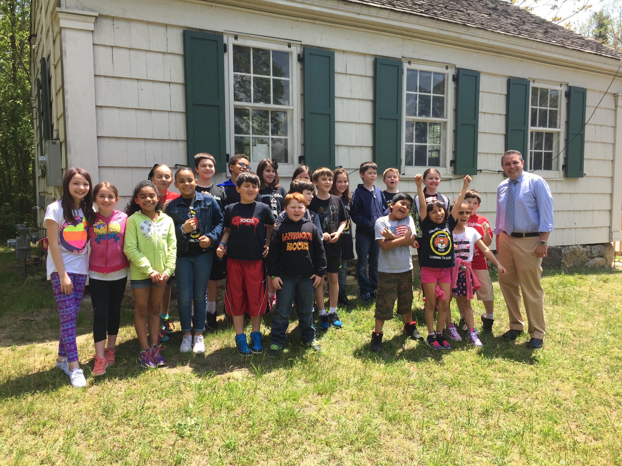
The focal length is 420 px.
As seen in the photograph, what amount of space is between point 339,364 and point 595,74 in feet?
27.3

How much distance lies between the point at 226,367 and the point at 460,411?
1856mm

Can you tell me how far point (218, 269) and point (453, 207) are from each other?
7.90 feet

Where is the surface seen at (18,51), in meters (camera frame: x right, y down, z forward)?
(-11.01, -6.83, 15.94)

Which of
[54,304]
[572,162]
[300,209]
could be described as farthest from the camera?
[572,162]

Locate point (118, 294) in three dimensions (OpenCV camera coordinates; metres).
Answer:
(-1.56, 0.50, 3.44)

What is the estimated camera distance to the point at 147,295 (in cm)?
353

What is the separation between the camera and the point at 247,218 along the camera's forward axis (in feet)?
12.3

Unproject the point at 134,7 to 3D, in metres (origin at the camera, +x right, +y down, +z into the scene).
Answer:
(-2.04, -2.62, 4.90)

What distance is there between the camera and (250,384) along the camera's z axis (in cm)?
322

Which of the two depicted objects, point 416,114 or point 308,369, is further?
point 416,114

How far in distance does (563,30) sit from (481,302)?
7.06m

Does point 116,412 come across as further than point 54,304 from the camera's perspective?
No

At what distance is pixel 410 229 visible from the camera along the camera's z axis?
152 inches

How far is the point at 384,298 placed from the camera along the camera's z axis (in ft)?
12.7

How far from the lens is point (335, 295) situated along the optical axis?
14.9ft

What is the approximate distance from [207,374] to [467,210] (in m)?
2.86

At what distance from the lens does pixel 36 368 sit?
354 centimetres

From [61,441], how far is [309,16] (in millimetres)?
5547

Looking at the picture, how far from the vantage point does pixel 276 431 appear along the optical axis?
2650mm

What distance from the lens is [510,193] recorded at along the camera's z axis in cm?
430

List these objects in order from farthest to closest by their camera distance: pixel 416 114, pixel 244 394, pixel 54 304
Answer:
pixel 416 114 > pixel 54 304 > pixel 244 394
